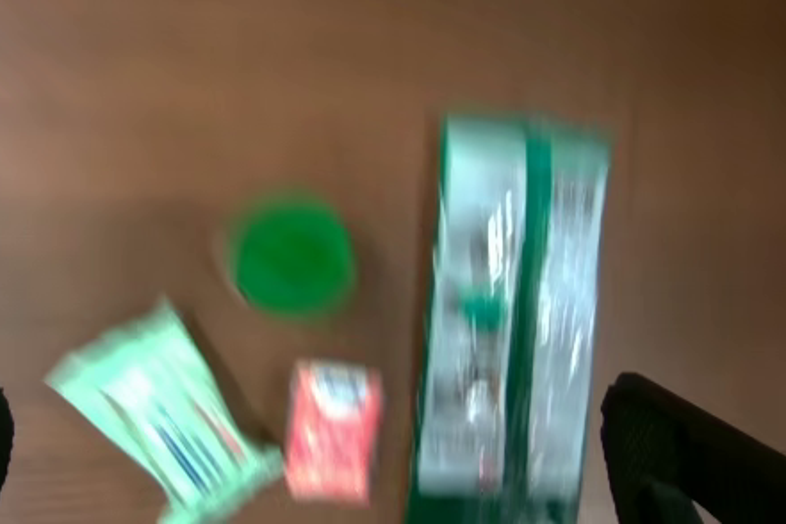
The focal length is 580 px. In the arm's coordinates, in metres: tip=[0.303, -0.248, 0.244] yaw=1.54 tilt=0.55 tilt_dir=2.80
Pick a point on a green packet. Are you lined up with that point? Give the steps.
Green packet: pixel (136, 382)
Going straight down, the gripper lands at: (226, 284)
Gap right in the image ≈ -0.049 m
Gap up in the image ≈ -0.054 m
Image right, in the arm's axes = (cos(yaw), sin(yaw)) = (cos(1.54), sin(1.54)) = (0.031, 1.000)
Image up, in the arm's axes = (-sin(yaw), cos(yaw)) = (-1.000, 0.031)
Move = gap right × image right + gap up × image up = -0.049 × (0.031, 1.000) + (-0.054) × (-1.000, 0.031) = (0.052, -0.051) m
Target = tip + move = (0.303, -0.248) + (0.052, -0.051) = (0.355, -0.299) m
Length of the move = √(0.052² + (-0.051)²) = 0.073 m
Lined up (within 0.02 m)? 0.073 ≥ 0.02, so no
